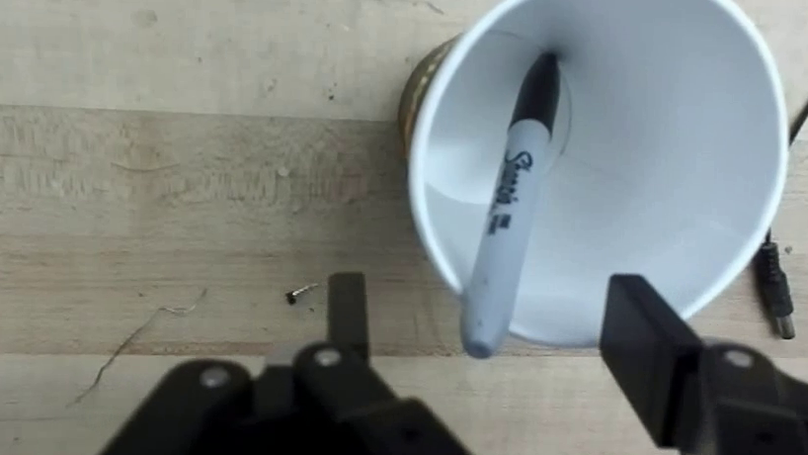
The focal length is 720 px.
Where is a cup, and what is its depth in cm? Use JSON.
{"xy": [694, 132], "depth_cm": 18.9}
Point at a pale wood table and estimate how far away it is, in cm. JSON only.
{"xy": [19, 269], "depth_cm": 26.4}
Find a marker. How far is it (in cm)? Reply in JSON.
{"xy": [511, 200], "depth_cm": 18.2}
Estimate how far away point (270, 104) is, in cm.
25.8
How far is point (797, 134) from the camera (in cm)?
28.4
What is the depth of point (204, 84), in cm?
25.3
